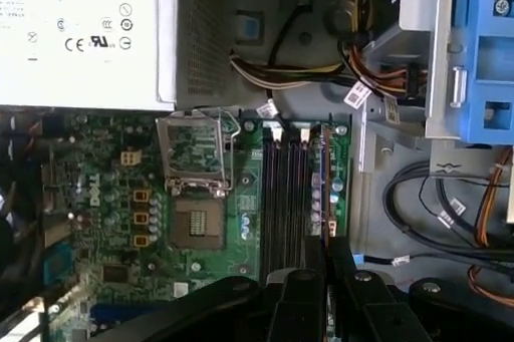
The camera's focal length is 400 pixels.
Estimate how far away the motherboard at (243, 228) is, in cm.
32.6
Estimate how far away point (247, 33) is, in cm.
31.3
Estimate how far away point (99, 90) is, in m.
0.167
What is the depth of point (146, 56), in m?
0.165
